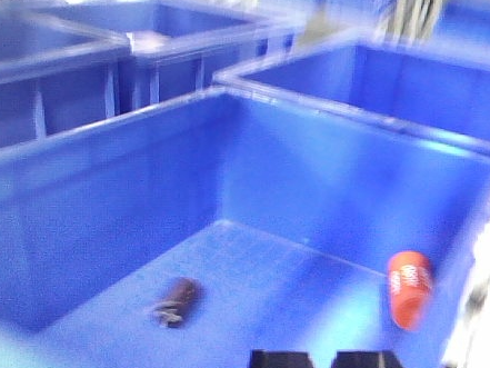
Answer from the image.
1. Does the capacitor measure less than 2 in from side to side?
yes
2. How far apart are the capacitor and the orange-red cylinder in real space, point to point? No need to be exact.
9 in
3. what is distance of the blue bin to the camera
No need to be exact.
23 in
